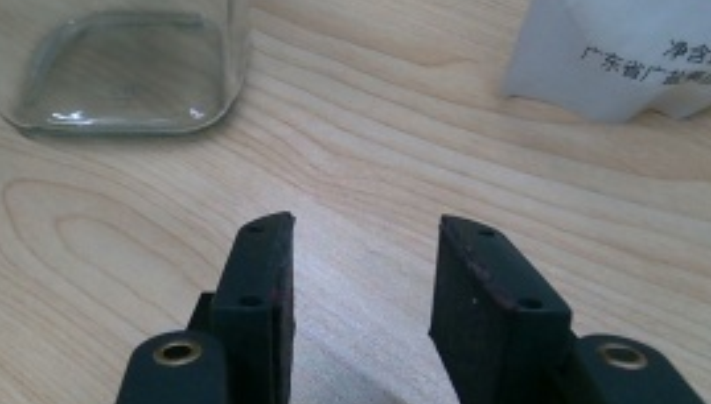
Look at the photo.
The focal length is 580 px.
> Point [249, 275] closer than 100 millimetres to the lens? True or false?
true
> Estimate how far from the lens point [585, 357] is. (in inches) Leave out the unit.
2.7
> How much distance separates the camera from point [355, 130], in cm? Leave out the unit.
17.4
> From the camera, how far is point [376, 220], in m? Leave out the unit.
0.151
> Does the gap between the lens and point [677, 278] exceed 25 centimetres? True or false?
false
